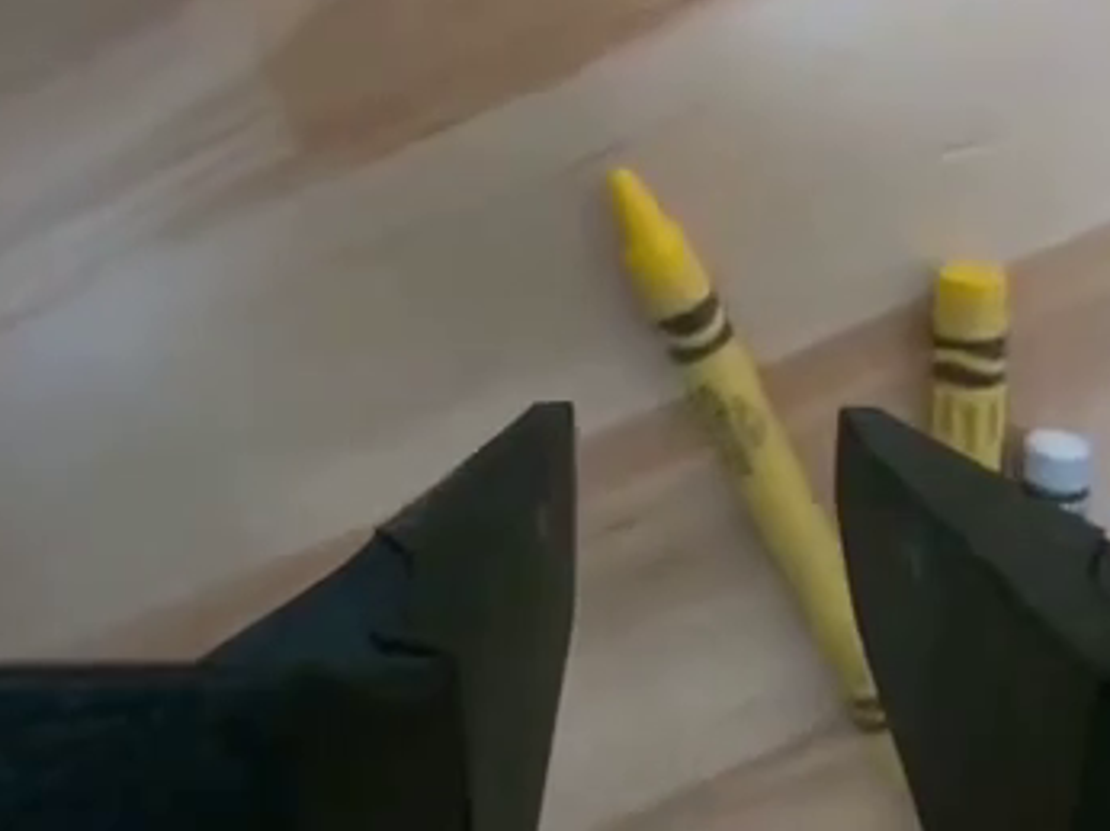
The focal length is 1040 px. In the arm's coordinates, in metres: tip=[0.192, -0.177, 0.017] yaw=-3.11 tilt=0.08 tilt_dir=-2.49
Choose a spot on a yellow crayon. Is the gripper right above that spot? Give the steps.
Yellow crayon: pixel (665, 271)
Spot straight below the gripper: (685, 368)
Gap right in the picture ≈ -0.003 m
Gap up in the picture ≈ 0.013 m
Picture right, in the arm's axes = (cos(yaw), sin(yaw)) = (cos(-3.11), sin(-3.11)) = (-1.000, -0.032)
Picture up, in the arm's axes = (-sin(yaw), cos(yaw)) = (0.032, -1.000)
Move = gap right · picture right + gap up · picture up = -0.003 · (-1.000, -0.032) + 0.013 · (0.032, -1.000) = (0.003, -0.013) m
Goal = tip + move = (0.192, -0.177) + (0.003, -0.013) = (0.195, -0.190) m
Length of the move = √(0.003² + (-0.013)²) = 0.013 m
Lined up (within 0.02 m)? 0.013 < 0.02, so yes
